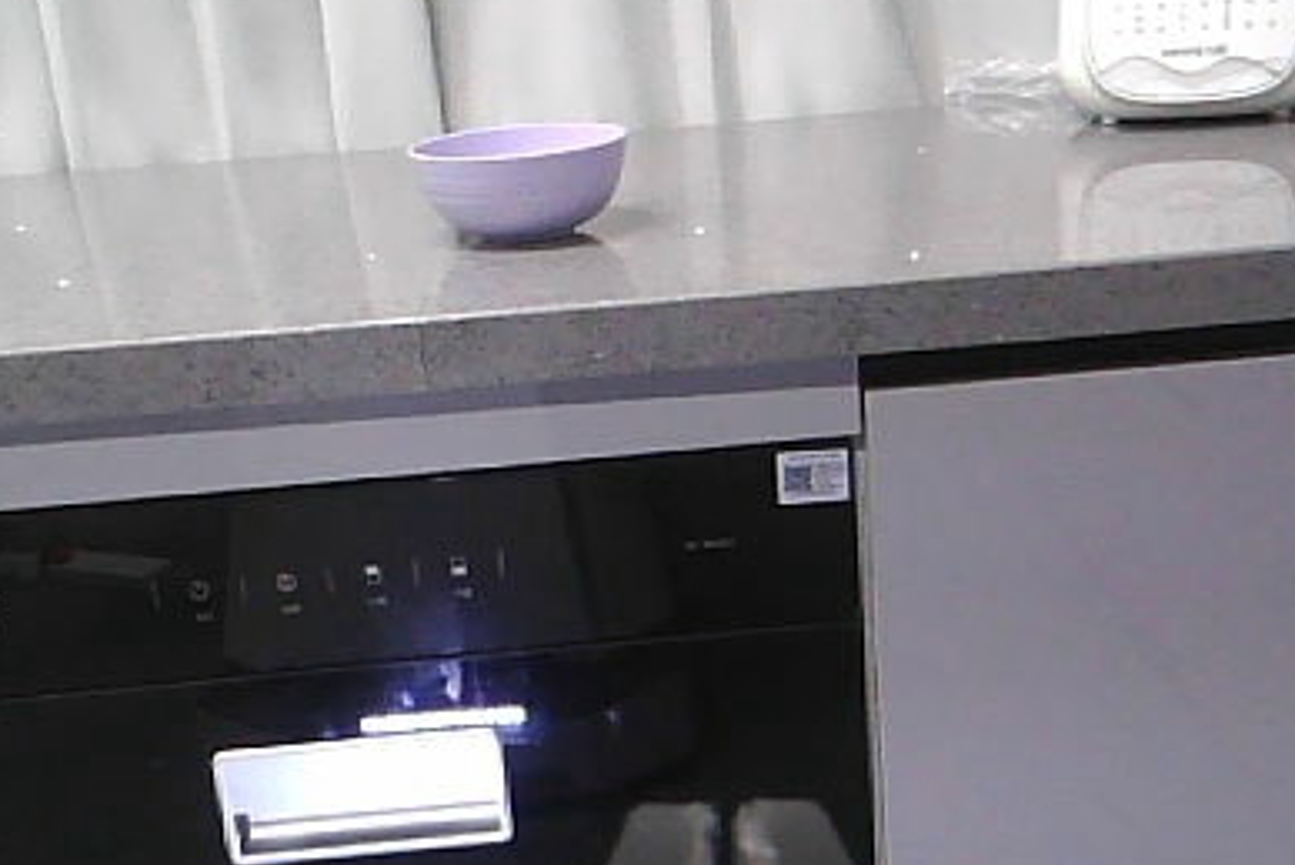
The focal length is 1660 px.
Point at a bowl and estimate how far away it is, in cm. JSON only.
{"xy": [505, 182], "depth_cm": 95.5}
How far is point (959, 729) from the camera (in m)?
0.960
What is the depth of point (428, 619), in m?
0.924
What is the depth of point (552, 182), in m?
0.962
